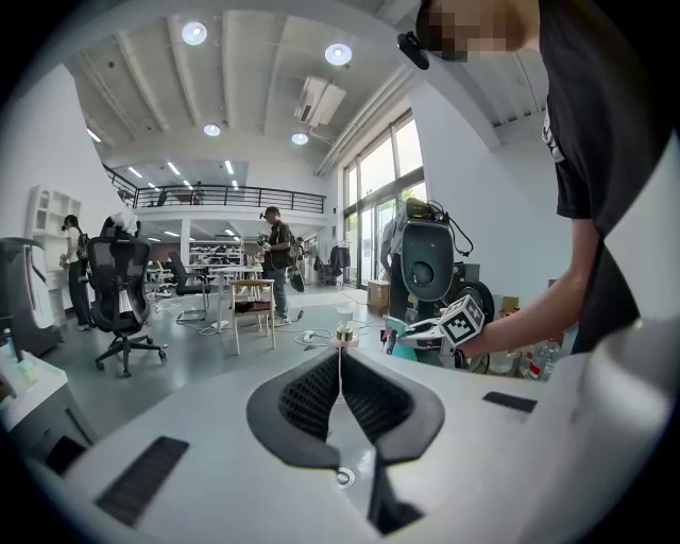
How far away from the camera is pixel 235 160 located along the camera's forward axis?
201.78 inches

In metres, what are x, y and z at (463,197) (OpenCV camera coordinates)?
(1.897, -1.131, 2.005)

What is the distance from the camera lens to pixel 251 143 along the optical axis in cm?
521.9

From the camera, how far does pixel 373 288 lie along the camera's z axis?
10.263 feet

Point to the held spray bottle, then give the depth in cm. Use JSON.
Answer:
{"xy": [395, 332], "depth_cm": 40.7}

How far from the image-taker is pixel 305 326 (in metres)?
2.107

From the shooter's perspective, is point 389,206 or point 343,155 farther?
point 343,155

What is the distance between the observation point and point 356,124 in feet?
12.856

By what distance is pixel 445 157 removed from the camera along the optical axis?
7.031ft

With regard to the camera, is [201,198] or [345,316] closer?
[345,316]

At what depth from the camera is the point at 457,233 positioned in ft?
7.102

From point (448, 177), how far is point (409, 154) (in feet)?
5.166

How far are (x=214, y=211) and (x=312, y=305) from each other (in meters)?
5.424

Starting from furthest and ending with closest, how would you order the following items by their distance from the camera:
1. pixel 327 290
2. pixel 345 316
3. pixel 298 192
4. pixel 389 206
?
pixel 298 192 → pixel 327 290 → pixel 389 206 → pixel 345 316

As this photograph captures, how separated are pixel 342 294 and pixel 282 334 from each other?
98.61 inches

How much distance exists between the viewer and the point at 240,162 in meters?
5.286

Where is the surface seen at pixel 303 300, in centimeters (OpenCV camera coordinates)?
(-85.3, 68.5, 359.5)

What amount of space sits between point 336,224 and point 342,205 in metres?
0.813
